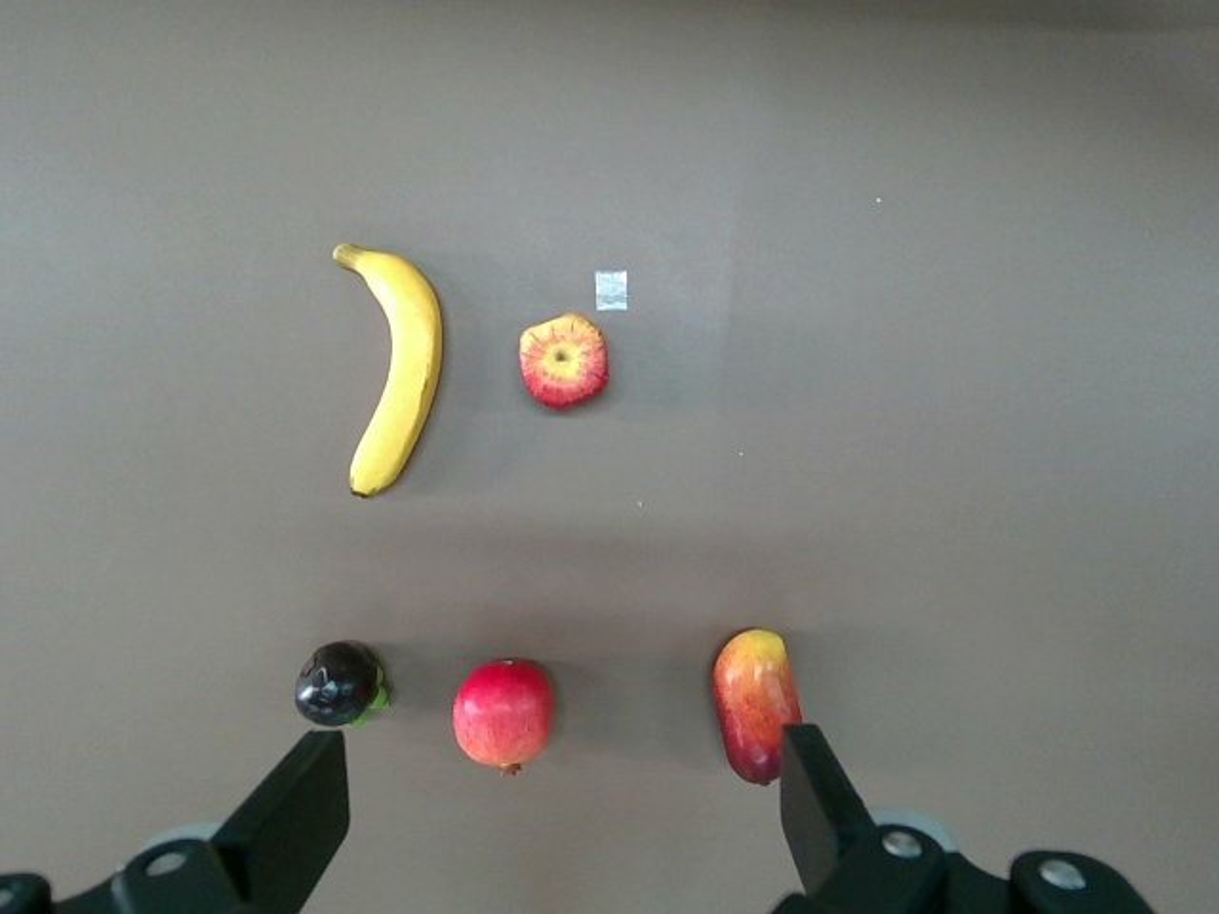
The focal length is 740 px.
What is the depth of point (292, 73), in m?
0.55
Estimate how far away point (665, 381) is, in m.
0.58
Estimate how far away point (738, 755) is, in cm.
56.9
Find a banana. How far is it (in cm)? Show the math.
Position in the image: (400, 286)
Opposite edges: (384, 252), (401, 471)
Apparent size = √((401 − 384)² + (471 − 252)²) = 220 px
Physical size ≈ 16.3 cm
Depth = focal length × physical size ÷ apparent size = 740 × 16.3 ÷ 220 = 54.8 cm
